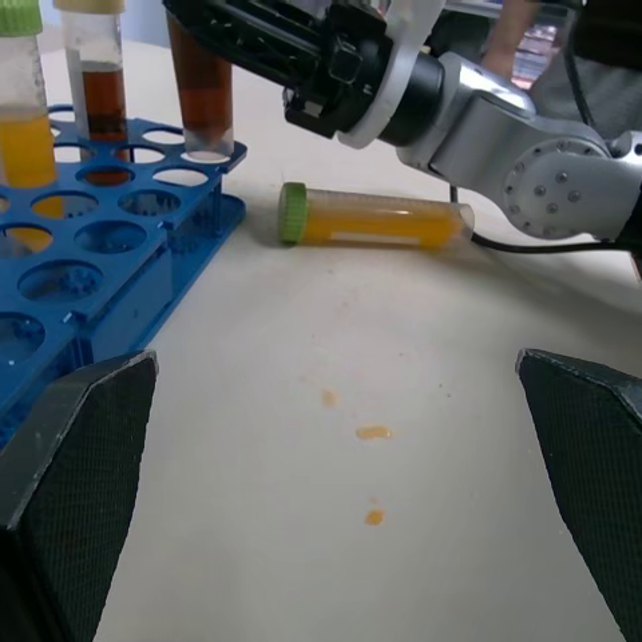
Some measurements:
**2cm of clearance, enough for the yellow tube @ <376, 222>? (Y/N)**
N

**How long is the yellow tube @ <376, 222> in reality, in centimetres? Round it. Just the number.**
12

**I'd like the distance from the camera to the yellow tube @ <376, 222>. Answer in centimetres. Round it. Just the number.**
32

